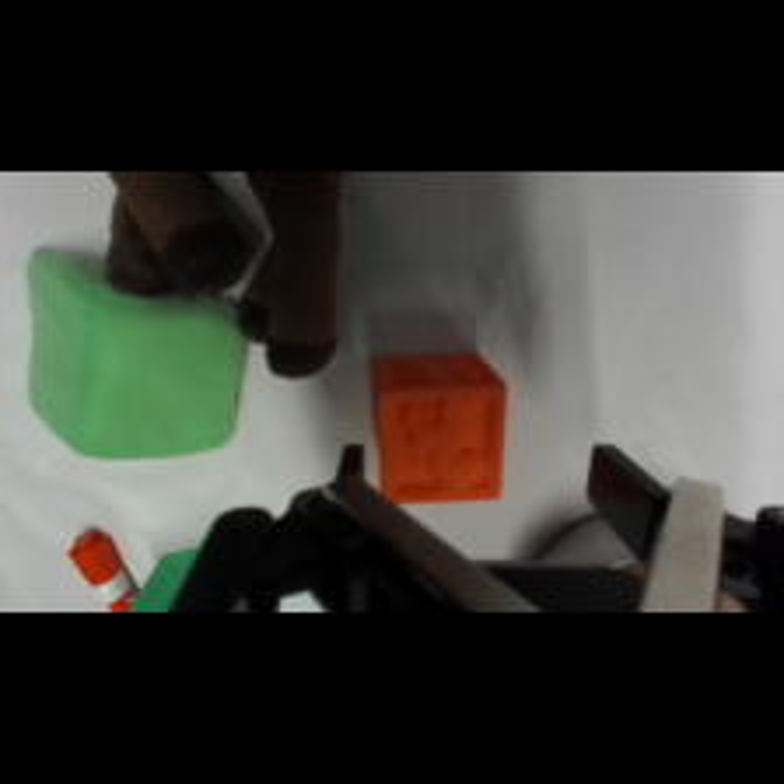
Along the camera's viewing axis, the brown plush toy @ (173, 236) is 142 millimetres out.
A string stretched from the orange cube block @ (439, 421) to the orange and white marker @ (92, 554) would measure 210 millimetres.
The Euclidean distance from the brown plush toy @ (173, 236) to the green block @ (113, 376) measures 66 millimetres.
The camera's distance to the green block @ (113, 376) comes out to 170 millimetres.
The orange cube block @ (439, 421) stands 51 millimetres high.
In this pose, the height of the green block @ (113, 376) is 47 millimetres.
